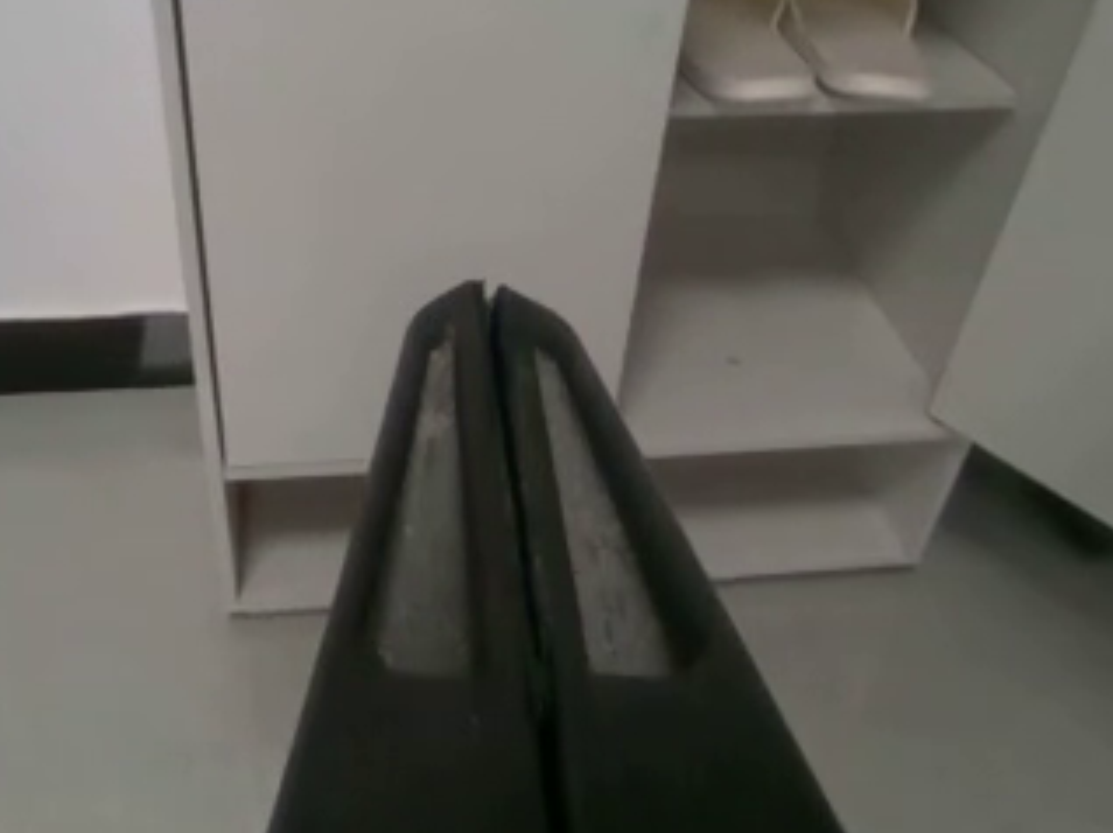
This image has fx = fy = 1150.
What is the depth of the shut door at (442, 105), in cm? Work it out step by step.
Real size ≈ 22.0 cm
Edges: (190, 105), (666, 105)
Size in the image = 666 - 190 = 476 px
Depth = focal length · real size / size in the image = 1150 · 22.0 / 476 = 53.2 cm
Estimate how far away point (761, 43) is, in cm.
65.0
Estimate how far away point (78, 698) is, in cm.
70.7
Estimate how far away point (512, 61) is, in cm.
51.4
